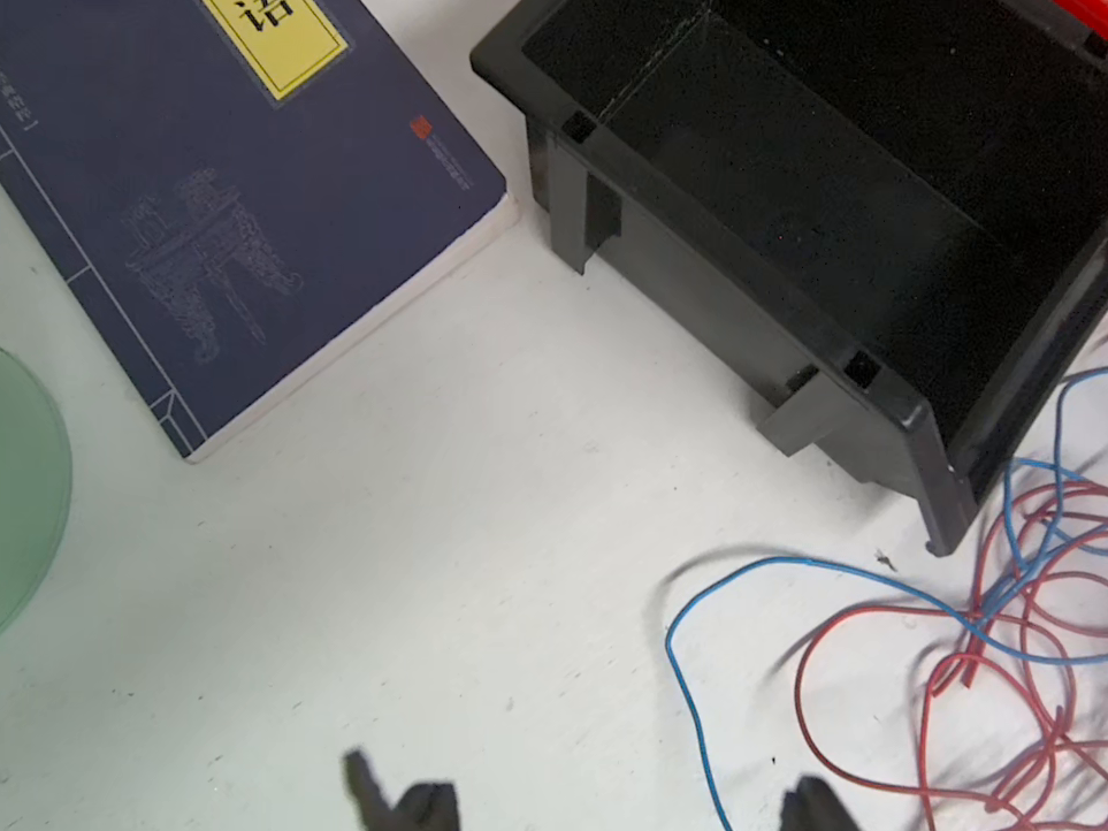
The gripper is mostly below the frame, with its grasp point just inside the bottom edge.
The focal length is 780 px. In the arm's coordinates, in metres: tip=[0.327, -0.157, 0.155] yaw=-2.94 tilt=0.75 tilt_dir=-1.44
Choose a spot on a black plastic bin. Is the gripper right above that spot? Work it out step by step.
Black plastic bin: at (839, 139)
Spot straight below the gripper: (592, 697)
Offset right in the image ≈ 0.087 m
Offset up in the image ≈ 0.178 m
Image right, in the arm's axes = (cos(yaw), sin(yaw)) = (cos(-2.94), sin(-2.94)) = (-0.980, -0.200)
Image up, in the arm's axes = (-sin(yaw), cos(yaw)) = (0.200, -0.980)
Move = offset right × image right + offset up × image up = 0.087 × (-0.980, -0.200) + 0.178 × (0.200, -0.980) = (-0.050, -0.192) m
Goal = tip + move = (0.327, -0.157) + (-0.050, -0.192) = (0.277, -0.349) m
Distance to move = √((-0.050)² + (-0.192)²) = 0.198 m
Lined up (within 0.02 m)? 0.198 ≥ 0.02, so no
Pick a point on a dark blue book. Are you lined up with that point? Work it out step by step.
Dark blue book: at (249, 182)
Spot straight below the gripper: (592, 697)
Offset right in the image ≈ -0.114 m
Offset up in the image ≈ 0.151 m
Image right, in the arm's axes = (cos(yaw), sin(yaw)) = (cos(-2.94), sin(-2.94)) = (-0.980, -0.200)
Image up, in the arm's axes = (-sin(yaw), cos(yaw)) = (0.200, -0.980)
Move = offset right × image right + offset up × image up = -0.114 × (-0.980, -0.200) + 0.151 × (0.200, -0.980) = (0.142, -0.125) m
Goal = tip + move = (0.327, -0.157) + (0.142, -0.125) = (0.469, -0.282) m
Distance to move = √(0.142² + (-0.125)²) = 0.189 m
Lined up (within 0.02 m)? 0.189 ≥ 0.02, so no
